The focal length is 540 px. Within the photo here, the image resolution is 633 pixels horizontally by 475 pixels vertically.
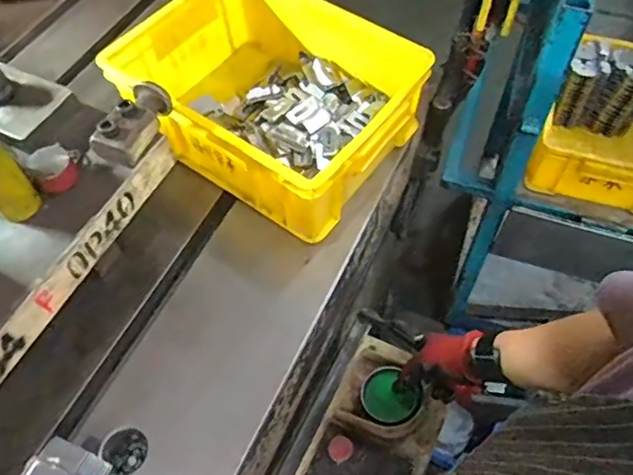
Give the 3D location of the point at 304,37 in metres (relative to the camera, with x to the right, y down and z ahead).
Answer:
(-0.017, -0.287, 0.784)

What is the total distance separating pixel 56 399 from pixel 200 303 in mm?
179

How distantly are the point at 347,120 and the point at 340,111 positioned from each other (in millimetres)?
17

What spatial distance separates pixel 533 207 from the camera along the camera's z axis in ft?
3.302

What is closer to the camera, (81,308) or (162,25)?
(81,308)

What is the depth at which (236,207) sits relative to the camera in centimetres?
70.0

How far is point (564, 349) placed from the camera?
1.671 feet

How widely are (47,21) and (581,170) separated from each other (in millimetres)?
918

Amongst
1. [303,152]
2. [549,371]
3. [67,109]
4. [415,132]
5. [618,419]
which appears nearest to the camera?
[618,419]

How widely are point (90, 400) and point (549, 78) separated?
0.721 metres

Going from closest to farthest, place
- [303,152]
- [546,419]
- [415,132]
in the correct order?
[546,419]
[303,152]
[415,132]

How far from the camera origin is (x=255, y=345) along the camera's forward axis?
2.080 ft

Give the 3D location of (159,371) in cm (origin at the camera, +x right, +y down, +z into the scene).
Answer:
(-17.2, 14.7, 61.1)

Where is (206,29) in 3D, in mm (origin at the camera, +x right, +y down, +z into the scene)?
(-156, -296, 787)

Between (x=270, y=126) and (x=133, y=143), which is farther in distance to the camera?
(x=270, y=126)

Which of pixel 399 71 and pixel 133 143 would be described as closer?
pixel 133 143

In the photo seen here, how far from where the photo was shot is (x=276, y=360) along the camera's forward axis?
0.631 m

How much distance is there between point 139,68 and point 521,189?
2.277ft

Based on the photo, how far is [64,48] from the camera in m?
0.819

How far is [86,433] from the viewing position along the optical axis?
56.6cm

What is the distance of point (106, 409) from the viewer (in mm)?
582

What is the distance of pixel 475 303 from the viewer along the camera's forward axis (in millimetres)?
1555

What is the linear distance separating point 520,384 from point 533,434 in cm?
27.1
